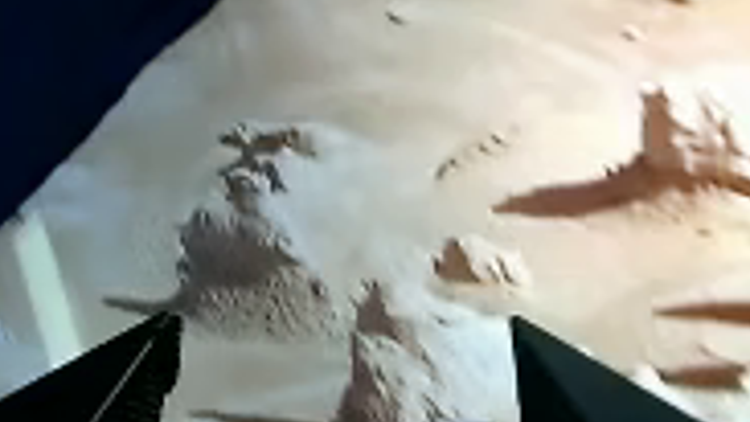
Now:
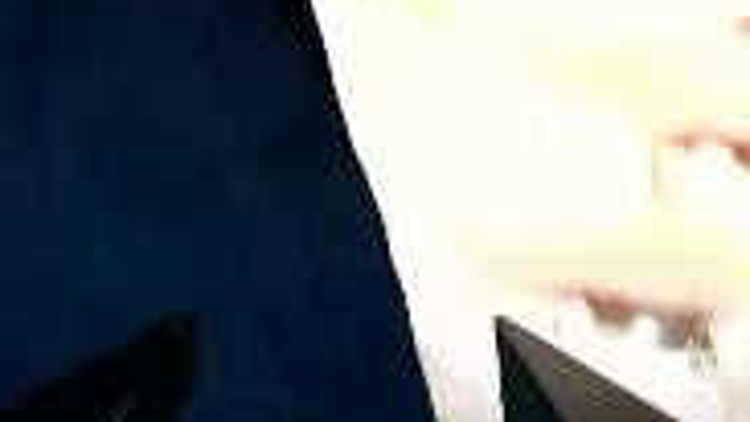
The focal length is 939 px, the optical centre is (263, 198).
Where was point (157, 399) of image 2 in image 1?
on the gripper
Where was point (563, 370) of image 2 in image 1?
on the gripper
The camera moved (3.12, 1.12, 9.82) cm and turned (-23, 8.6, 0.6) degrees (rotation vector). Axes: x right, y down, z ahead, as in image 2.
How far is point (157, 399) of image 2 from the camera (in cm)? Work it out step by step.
Match in image 1: it moves with the camera, so can't triangulate
Depth ≈ 14.4 cm
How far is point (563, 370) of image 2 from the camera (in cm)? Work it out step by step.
Match in image 1: it moves with the camera, so can't triangulate
Depth ≈ 13.9 cm
